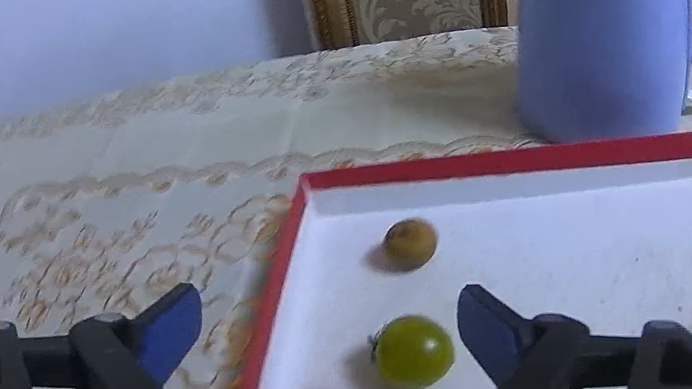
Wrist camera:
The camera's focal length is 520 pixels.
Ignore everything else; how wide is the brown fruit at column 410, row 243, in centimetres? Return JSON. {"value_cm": 2.9}
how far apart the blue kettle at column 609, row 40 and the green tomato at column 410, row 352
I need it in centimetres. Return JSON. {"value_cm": 25.8}
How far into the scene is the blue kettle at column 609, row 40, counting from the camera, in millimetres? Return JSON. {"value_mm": 317}
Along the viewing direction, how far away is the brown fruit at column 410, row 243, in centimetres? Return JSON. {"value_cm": 27.7}
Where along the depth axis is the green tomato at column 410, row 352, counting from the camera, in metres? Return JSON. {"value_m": 0.208}
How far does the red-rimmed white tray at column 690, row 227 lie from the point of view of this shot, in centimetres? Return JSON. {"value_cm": 26.2}
